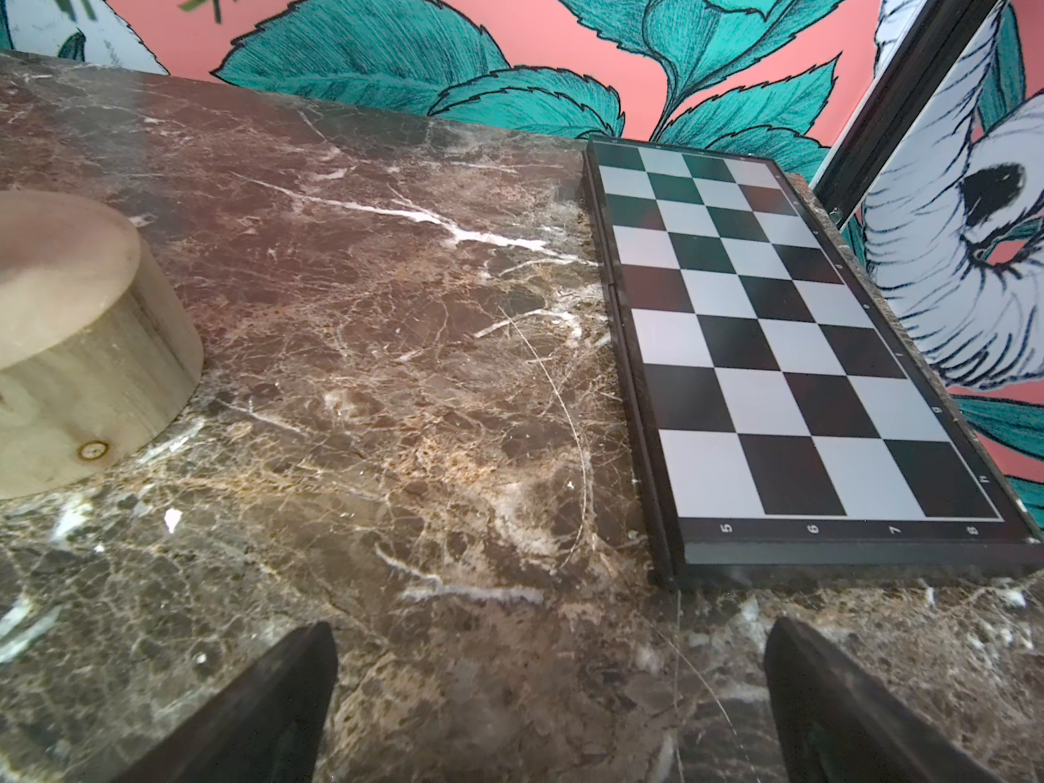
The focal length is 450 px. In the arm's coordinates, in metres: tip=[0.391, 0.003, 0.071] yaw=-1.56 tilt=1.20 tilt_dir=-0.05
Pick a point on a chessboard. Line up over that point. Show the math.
Chessboard: pixel (780, 343)
Spot straight below the gripper: (517, 704)
Gap right in the image ≈ 0.114 m
Gap up in the image ≈ 0.132 m
Image right, in the arm's axes = (cos(yaw), sin(yaw)) = (cos(-1.56), sin(-1.56)) = (0.011, -1.000)
Image up, in the arm's axes = (-sin(yaw), cos(yaw)) = (1.000, 0.011)
Move = gap right × image right + gap up × image up = 0.114 × (0.011, -1.000) + 0.132 × (1.000, 0.011) = (0.133, -0.113) m
Goal = tip + move = (0.391, 0.003) + (0.133, -0.113) = (0.524, -0.110) m
Distance to move = √(0.133² + (-0.113)²) = 0.175 m
Already lined up (within 0.02 m)? 0.175 ≥ 0.02, so no
